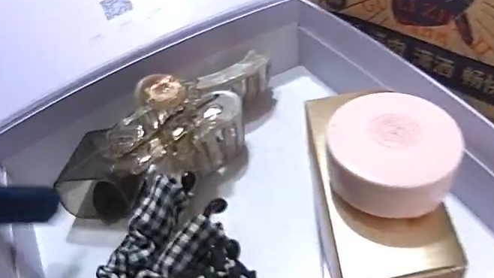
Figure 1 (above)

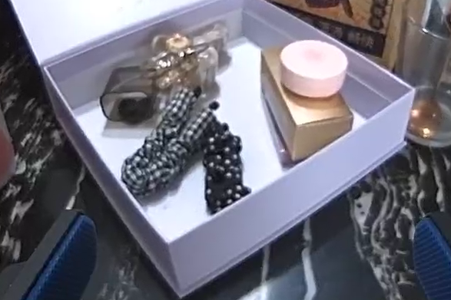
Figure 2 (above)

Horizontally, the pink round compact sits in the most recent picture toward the right.
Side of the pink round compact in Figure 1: right.
